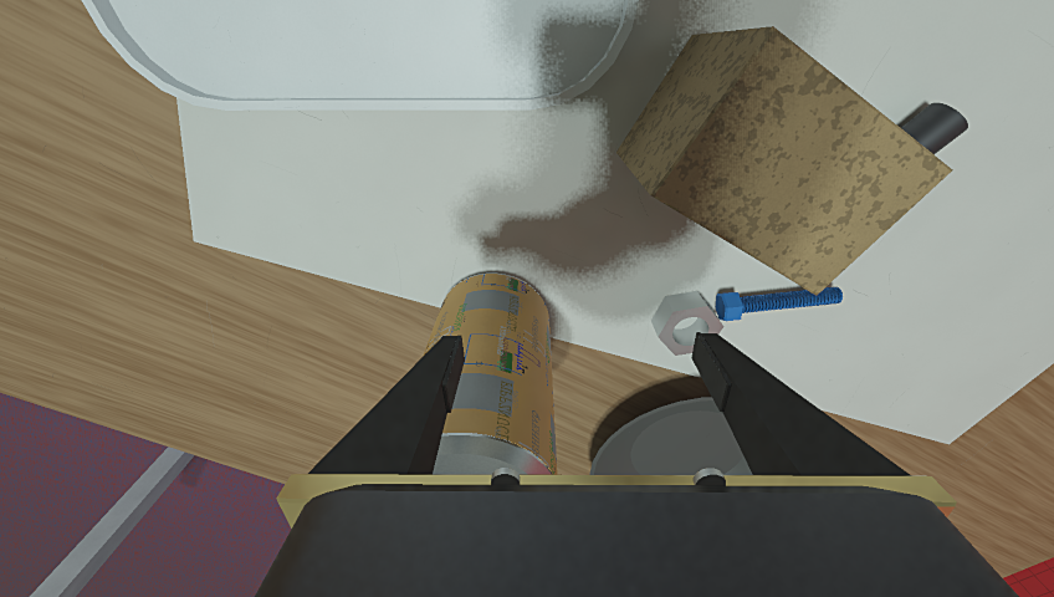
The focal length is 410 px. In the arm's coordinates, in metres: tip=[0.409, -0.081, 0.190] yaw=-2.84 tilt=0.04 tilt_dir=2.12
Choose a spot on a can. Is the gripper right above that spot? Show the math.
Can: pixel (499, 379)
Spot straight below the gripper: (559, 221)
Error right in the image ≈ -0.028 m
Error up in the image ≈ -0.030 m
Image right, in the arm's axes = (cos(yaw), sin(yaw)) = (cos(-2.84), sin(-2.84)) = (-0.955, -0.297)
Image up, in the arm's axes = (-sin(yaw), cos(yaw)) = (0.297, -0.955)
Move = error right × image right + error up × image up = -0.028 × (-0.955, -0.297) + (-0.030) × (0.297, -0.955) = (0.018, 0.037) m
Goal = tip + move = (0.409, -0.081) + (0.018, 0.037) = (0.427, -0.044) m
Length of the move = √(0.018² + 0.037²) = 0.041 m
Lined up (within 0.02 m)? 0.041 ≥ 0.02, so no
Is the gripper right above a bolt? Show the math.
Bolt: pixel (791, 299)
Spot straight below the gripper: (559, 221)
Error right in the image ≈ 0.129 m
Error up in the image ≈ -0.045 m
Image right, in the arm's axes = (cos(yaw), sin(yaw)) = (cos(-2.84), sin(-2.84)) = (-0.955, -0.297)
Image up, in the arm's axes = (-sin(yaw), cos(yaw)) = (0.297, -0.955)
Move = error right × image right + error up × image up = 0.129 × (-0.955, -0.297) + (-0.045) × (0.297, -0.955) = (-0.137, 0.005) m
Goal = tip + move = (0.409, -0.081) + (-0.137, 0.005) = (0.272, -0.076) m
Length of the move = √((-0.137)² + 0.005²) = 0.137 m
Lined up (within 0.02 m)? 0.137 ≥ 0.02, so no
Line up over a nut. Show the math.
Nut: pixel (679, 311)
Spot straight below the gripper: (559, 221)
Error right in the image ≈ 0.066 m
Error up in the image ≈ -0.048 m
Image right, in the arm's axes = (cos(yaw), sin(yaw)) = (cos(-2.84), sin(-2.84)) = (-0.955, -0.297)
Image up, in the arm's axes = (-sin(yaw), cos(yaw)) = (0.297, -0.955)
Move = error right × image right + error up × image up = 0.066 × (-0.955, -0.297) + (-0.048) × (0.297, -0.955) = (-0.077, 0.026) m
Goal = tip + move = (0.409, -0.081) + (-0.077, 0.026) = (0.332, -0.055) m
Length of the move = √((-0.077)² + 0.026²) = 0.081 m
Lined up before the move (within 0.02 m)? 0.081 ≥ 0.02, so no
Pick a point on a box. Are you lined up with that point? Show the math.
Box: pixel (776, 154)
Spot straight below the gripper: (559, 221)
Error right in the image ≈ 0.066 m
Error up in the image ≈ 0.048 m
Image right, in the arm's axes = (cos(yaw), sin(yaw)) = (cos(-2.84), sin(-2.84)) = (-0.955, -0.297)
Image up, in the arm's axes = (-sin(yaw), cos(yaw)) = (0.297, -0.955)
Move = error right × image right + error up × image up = 0.066 × (-0.955, -0.297) + 0.048 × (0.297, -0.955) = (-0.049, -0.065) m
Goal = tip + move = (0.409, -0.081) + (-0.049, -0.065) = (0.360, -0.146) m
Length of the move = √((-0.049)² + (-0.065)²) = 0.081 m
Lined up (within 0.02 m)? 0.081 ≥ 0.02, so no
